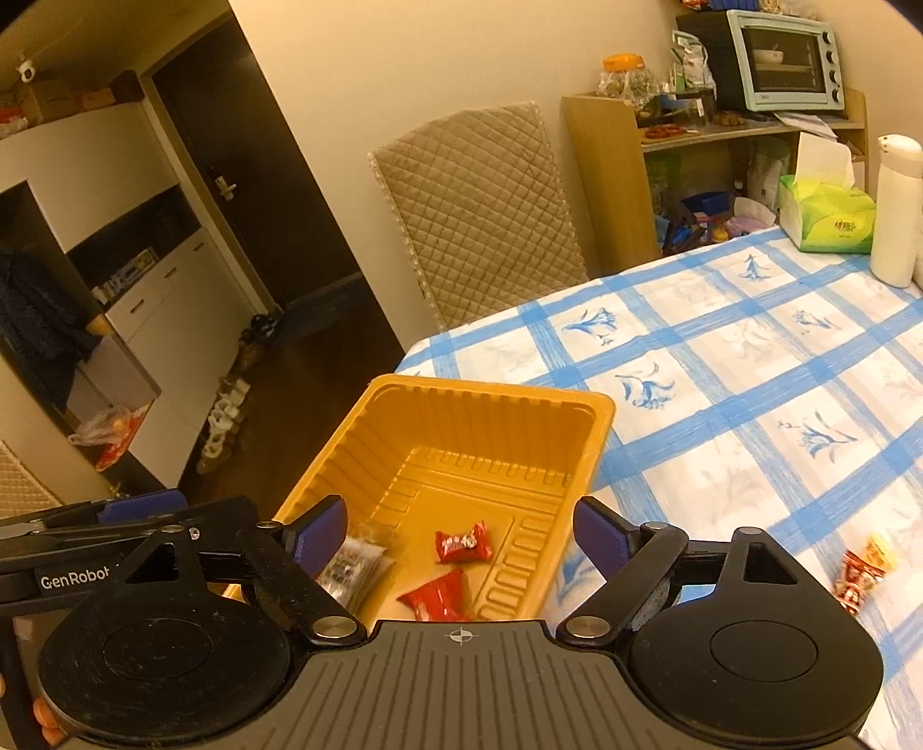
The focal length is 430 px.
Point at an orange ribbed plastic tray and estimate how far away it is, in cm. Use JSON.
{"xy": [600, 416], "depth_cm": 27.4}
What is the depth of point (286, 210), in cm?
254.0
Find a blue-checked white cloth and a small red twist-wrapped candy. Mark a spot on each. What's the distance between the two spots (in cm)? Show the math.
Blue-checked white cloth: pixel (750, 369), depth: about 32.8 cm
Small red twist-wrapped candy: pixel (462, 541), depth: about 29.1 cm
Difference across the image: about 29.0 cm
Depth difference = 32.8 - 29.1 = 3.7 cm
Distance = sqrt(difference across the image^2 + depth difference^2) = sqrt(29.0^2 + 3.7^2) = 29.2 cm
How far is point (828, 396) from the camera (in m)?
0.273
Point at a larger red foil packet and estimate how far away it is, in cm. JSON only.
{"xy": [436, 596], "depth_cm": 25.6}
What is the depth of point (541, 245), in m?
1.056
